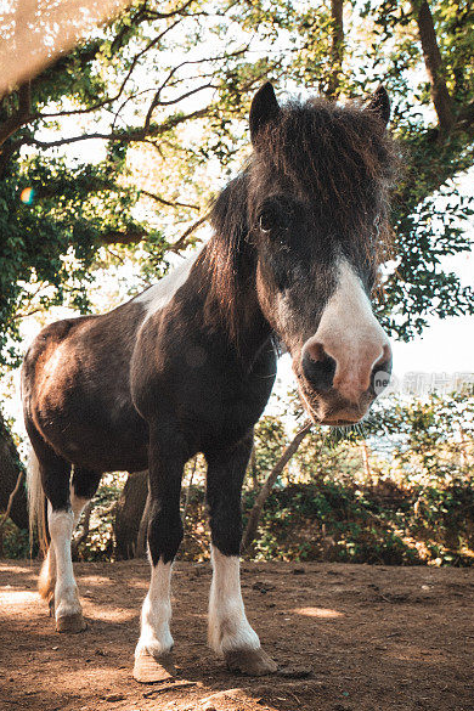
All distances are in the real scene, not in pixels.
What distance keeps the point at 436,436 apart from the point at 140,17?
28.4ft

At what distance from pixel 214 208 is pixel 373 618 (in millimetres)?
2944

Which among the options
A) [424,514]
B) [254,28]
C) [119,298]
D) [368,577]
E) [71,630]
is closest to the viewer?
[71,630]

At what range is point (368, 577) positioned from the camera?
18.5 ft

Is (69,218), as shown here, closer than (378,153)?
No

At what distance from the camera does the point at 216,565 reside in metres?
2.91

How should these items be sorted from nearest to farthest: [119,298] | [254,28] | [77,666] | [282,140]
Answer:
[282,140] < [77,666] < [254,28] < [119,298]

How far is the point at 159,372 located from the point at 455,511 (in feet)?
19.9

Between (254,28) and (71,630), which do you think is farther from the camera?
(254,28)

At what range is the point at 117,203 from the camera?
12.1m

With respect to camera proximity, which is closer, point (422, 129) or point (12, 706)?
point (12, 706)

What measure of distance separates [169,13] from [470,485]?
9199 mm

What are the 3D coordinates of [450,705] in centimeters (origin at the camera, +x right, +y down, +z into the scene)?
(87, 142, 226)

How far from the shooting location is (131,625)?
3747 mm

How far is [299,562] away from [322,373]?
5.86m

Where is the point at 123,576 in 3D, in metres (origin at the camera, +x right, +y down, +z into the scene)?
(-1.18, 2.29, 5.83)

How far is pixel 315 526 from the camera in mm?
8008

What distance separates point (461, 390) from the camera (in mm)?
8078

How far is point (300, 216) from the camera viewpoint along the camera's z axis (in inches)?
87.9

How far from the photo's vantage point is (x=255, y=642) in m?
2.71

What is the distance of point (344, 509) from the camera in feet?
26.2

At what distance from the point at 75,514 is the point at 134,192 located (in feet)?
29.8

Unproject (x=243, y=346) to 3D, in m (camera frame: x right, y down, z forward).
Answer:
(0.03, -0.04, 2.74)
